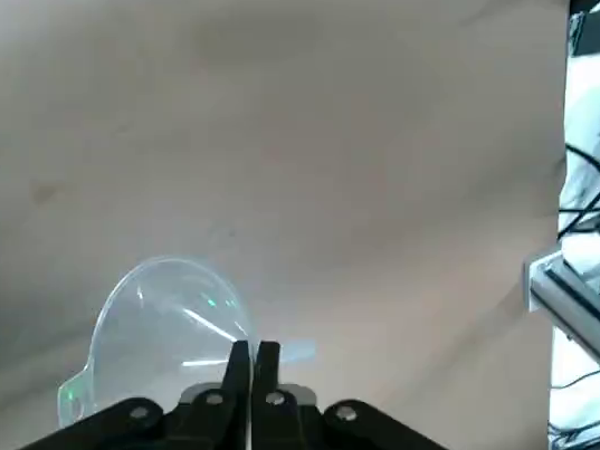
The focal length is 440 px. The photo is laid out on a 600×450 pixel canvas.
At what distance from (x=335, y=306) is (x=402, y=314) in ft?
0.273

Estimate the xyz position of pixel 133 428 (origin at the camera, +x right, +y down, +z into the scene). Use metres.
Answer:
(-0.038, 0.047, 0.097)

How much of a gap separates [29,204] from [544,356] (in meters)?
0.630

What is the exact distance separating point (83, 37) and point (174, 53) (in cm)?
5.2

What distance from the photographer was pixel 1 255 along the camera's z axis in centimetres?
30.1

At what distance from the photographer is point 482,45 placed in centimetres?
32.0

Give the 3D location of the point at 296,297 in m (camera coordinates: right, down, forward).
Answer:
(-0.003, 0.068, 0.406)

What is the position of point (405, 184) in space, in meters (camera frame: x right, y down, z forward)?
(0.088, -0.034, 0.369)

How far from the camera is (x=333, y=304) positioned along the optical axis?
42.4cm

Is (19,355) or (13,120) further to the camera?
(19,355)

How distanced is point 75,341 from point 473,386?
19.49 inches

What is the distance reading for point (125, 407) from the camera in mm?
102

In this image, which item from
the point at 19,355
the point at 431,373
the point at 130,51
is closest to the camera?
the point at 130,51

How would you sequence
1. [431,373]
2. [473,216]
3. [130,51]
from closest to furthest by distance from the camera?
[130,51]
[473,216]
[431,373]

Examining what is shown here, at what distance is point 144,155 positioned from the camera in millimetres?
293

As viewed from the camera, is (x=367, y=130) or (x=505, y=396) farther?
(x=505, y=396)

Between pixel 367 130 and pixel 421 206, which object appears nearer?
pixel 367 130

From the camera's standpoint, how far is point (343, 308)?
43.1 centimetres

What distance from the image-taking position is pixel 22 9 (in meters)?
0.229

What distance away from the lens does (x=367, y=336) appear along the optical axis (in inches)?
18.33

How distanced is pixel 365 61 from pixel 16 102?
0.741 feet

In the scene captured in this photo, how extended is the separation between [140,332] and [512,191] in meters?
0.350

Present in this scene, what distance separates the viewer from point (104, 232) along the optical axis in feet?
1.032
